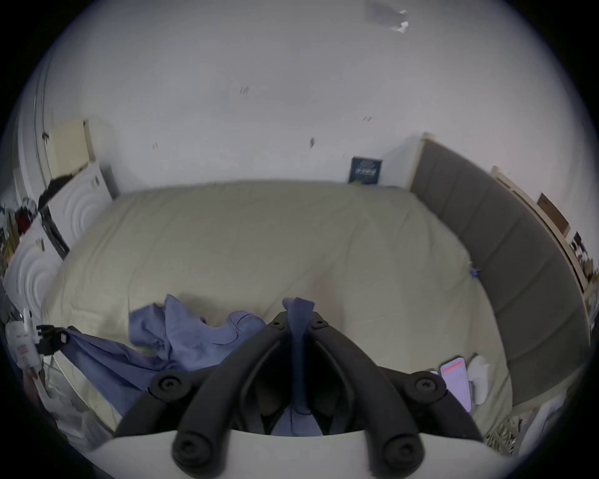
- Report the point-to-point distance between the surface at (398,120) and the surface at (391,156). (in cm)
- 21.0 centimeters
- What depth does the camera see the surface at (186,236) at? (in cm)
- 53.7 centimeters
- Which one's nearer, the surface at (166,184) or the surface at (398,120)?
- the surface at (398,120)
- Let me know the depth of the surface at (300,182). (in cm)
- 84.0 centimeters
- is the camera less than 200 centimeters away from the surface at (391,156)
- yes
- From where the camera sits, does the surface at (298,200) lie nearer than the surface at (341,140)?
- yes
